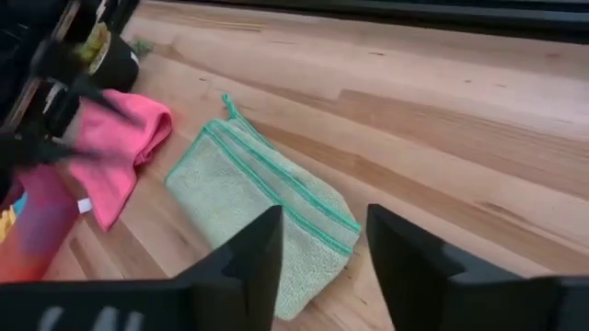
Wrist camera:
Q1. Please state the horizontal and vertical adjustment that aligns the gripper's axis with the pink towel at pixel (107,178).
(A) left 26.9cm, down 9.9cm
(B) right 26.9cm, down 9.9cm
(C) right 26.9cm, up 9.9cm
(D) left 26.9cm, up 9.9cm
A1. A

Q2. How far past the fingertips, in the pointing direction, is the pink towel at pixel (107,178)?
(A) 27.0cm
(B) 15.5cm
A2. A

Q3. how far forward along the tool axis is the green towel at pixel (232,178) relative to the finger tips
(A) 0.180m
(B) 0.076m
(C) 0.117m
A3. A

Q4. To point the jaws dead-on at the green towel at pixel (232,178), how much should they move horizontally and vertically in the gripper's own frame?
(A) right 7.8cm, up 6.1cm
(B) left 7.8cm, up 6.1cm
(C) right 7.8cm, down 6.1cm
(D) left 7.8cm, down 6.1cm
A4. D

